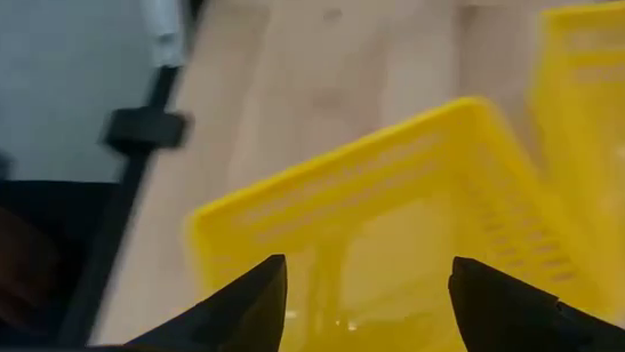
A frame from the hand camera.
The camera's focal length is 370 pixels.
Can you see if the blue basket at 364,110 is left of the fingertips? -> no blue basket in this image
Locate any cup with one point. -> not in view
How far does the TCP still need to travel forward to reach the level of the yellow basket at 387,260? -> ~8.8 cm
